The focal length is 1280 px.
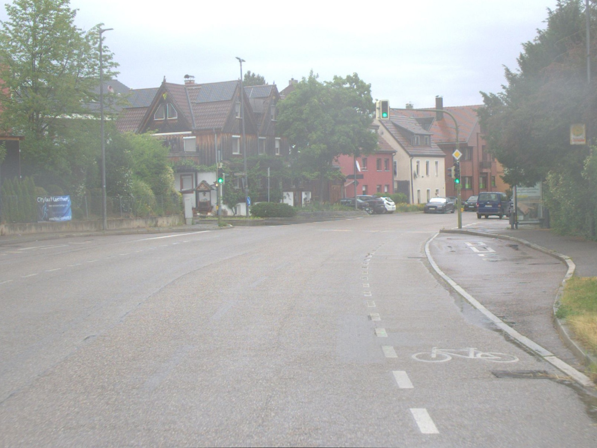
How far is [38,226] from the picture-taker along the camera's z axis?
4676 centimetres

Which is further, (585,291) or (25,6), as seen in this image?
(25,6)

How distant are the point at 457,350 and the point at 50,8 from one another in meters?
42.3

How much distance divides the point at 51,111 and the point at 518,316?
3847 centimetres

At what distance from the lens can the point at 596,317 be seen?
15010 mm

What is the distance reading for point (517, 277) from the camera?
24207mm

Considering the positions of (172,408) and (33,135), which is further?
(33,135)

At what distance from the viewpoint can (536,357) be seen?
12999 millimetres

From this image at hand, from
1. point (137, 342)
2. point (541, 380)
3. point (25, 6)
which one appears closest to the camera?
point (541, 380)

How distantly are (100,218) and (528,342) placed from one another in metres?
40.5

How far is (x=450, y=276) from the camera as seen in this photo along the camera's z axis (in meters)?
25.6

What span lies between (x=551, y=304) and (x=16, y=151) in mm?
29071

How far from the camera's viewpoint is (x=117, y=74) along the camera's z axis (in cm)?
5459

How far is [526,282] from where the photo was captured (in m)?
23.1

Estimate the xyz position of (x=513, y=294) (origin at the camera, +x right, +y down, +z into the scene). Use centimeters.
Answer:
(341, 111, 2031)

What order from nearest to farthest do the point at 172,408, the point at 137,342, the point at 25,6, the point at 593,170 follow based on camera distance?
the point at 172,408
the point at 137,342
the point at 593,170
the point at 25,6

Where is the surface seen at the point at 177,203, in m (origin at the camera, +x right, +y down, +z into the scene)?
(-6.18, -1.03, 65.17)

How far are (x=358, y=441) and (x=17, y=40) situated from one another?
160 ft

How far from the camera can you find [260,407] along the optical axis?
9.54 meters

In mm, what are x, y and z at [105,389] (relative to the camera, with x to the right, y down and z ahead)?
(-1571, 1343, 10408)

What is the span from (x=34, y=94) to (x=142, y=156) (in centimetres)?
798

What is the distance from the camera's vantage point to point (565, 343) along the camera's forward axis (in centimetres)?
1360
